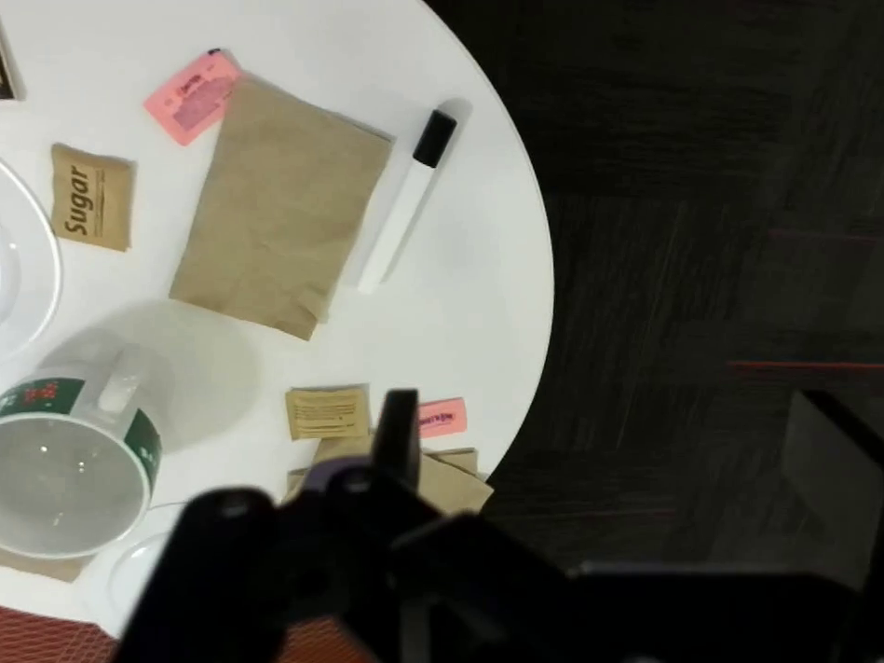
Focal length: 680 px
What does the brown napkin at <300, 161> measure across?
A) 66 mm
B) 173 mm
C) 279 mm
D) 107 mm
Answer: D) 107 mm
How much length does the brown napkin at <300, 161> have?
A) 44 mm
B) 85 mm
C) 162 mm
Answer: C) 162 mm
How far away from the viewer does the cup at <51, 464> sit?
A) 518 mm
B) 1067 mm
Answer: A) 518 mm
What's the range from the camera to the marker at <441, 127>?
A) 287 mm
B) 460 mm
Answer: B) 460 mm
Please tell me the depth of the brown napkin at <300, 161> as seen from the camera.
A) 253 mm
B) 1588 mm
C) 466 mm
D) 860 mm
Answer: C) 466 mm
